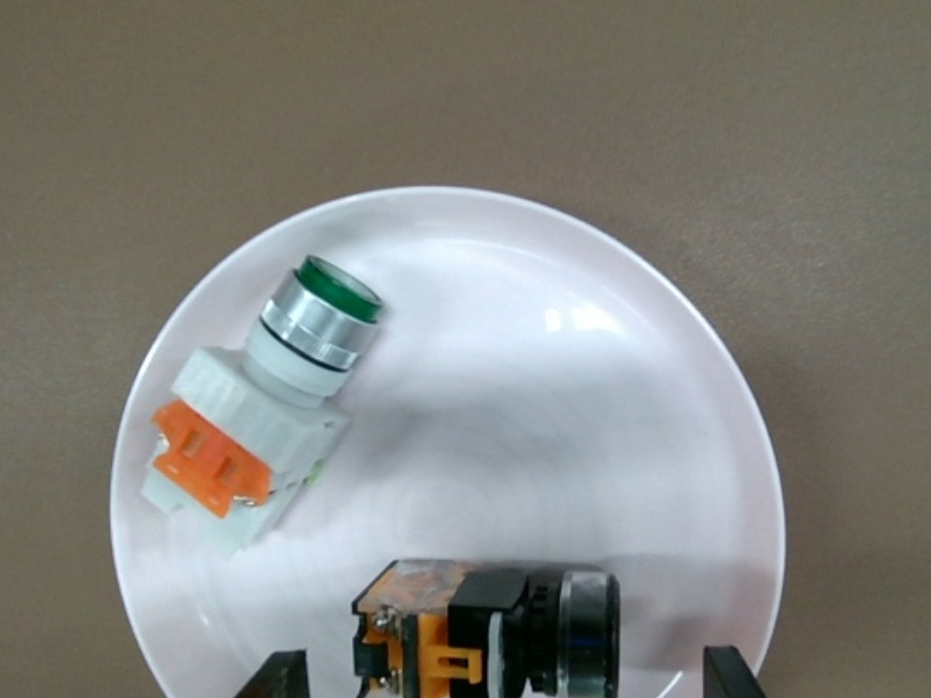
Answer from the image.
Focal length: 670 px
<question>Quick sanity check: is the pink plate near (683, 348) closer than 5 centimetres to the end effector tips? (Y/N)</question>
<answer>N.</answer>
